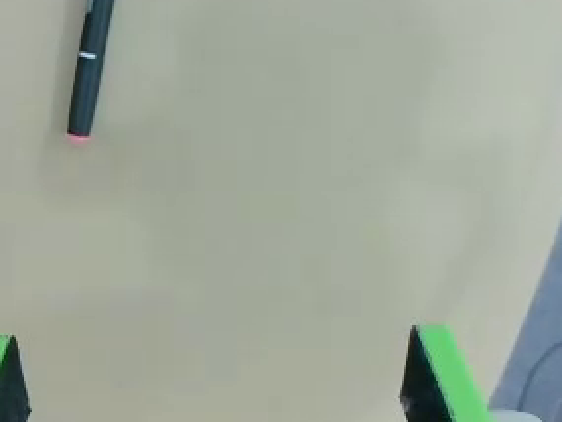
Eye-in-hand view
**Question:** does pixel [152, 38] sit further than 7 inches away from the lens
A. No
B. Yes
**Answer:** B

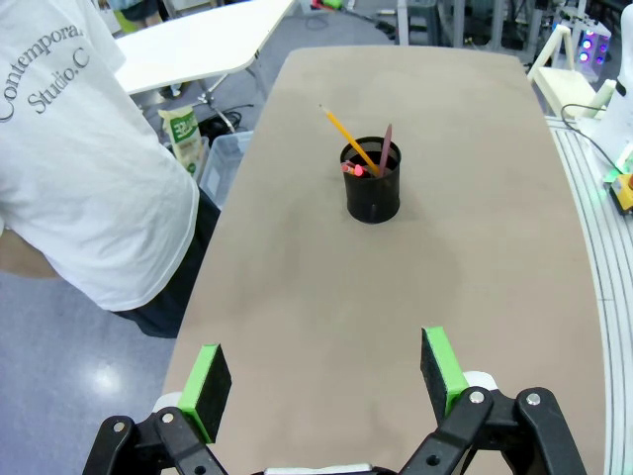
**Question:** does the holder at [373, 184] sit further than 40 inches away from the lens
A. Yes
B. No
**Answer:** B

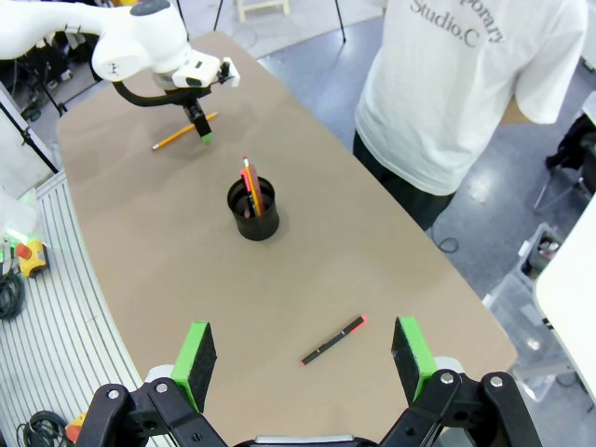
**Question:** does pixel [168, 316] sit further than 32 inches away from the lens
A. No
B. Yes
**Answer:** A

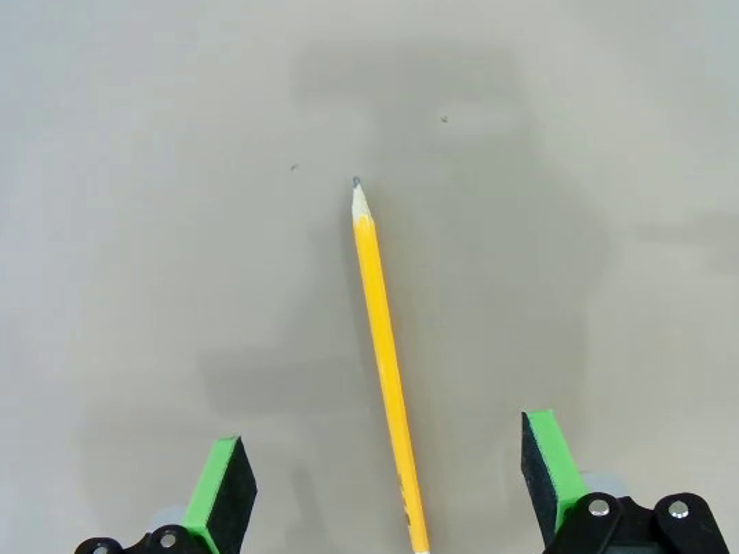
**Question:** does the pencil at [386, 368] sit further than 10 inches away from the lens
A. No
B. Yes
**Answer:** A

